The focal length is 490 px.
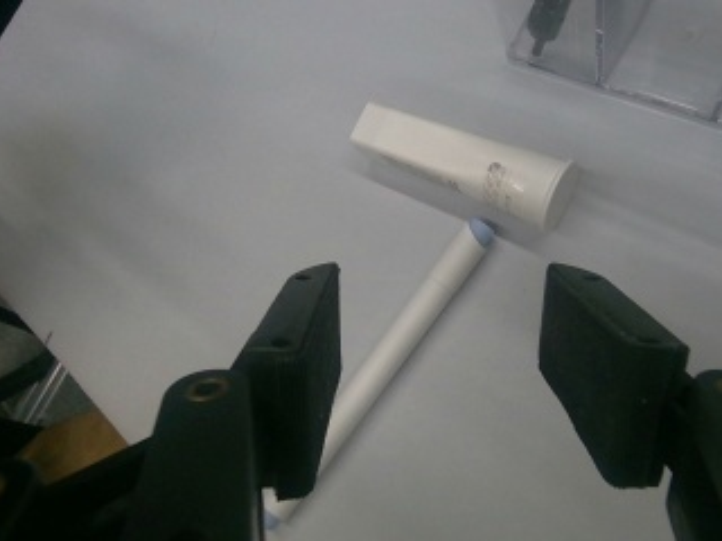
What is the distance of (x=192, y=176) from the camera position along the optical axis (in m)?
0.26

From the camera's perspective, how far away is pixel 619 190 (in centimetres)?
17.3

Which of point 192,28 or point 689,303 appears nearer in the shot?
point 689,303

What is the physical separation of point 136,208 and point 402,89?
6.32 inches

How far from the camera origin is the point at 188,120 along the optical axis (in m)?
0.27

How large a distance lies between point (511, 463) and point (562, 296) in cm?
11.2

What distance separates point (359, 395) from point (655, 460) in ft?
0.43

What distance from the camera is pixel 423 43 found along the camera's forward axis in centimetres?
22.2

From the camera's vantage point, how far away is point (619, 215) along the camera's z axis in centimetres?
17.1

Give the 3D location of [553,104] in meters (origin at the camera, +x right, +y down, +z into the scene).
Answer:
(0.077, -0.066, 0.190)

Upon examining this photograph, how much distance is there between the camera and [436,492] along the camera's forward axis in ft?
0.58

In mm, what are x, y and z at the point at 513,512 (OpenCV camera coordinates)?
(53, 84, 166)

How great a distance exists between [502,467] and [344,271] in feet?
0.33

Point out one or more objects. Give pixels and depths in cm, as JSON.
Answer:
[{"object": "white pen", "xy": [407, 327], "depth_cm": 18.5}, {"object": "white tube", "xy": [456, 165], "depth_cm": 17.8}]

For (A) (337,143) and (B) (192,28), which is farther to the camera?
(B) (192,28)

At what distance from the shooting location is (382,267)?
8.14 inches

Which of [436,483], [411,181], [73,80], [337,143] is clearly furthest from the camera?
[73,80]

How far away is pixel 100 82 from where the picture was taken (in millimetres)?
313
